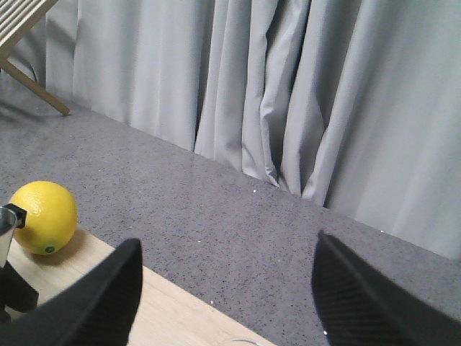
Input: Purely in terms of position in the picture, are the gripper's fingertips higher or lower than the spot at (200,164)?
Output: Lower.
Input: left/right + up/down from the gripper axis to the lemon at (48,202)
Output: Left: 18.2 cm, down: 8.9 cm.
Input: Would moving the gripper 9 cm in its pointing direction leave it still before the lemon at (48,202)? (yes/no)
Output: Yes.
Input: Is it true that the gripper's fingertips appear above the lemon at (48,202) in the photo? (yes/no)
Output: No.
